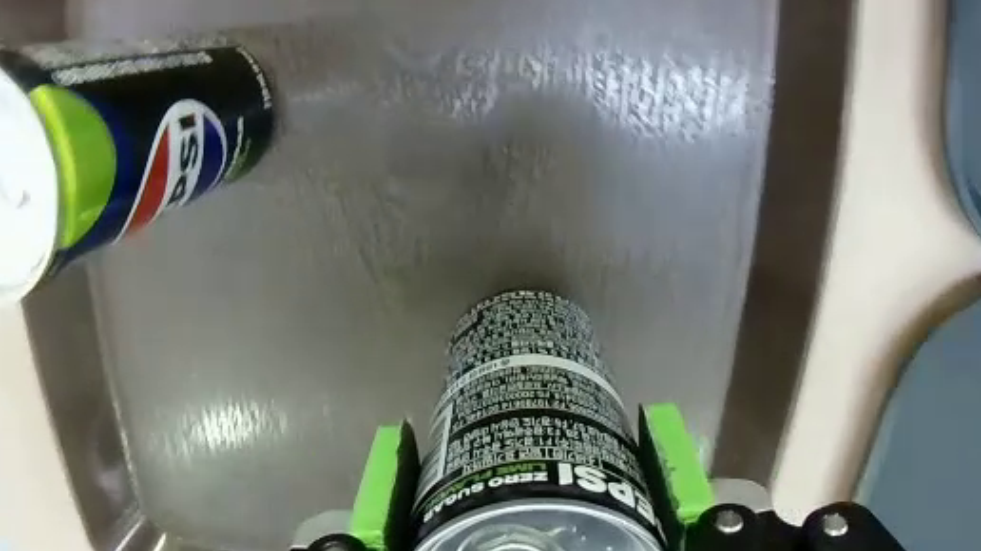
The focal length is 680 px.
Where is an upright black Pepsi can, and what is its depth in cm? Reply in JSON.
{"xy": [527, 436], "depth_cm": 11.8}
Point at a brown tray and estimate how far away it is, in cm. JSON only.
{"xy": [377, 196], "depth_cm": 22.5}
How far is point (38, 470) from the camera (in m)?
0.284
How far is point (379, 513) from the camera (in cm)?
10.9
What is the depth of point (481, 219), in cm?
22.6
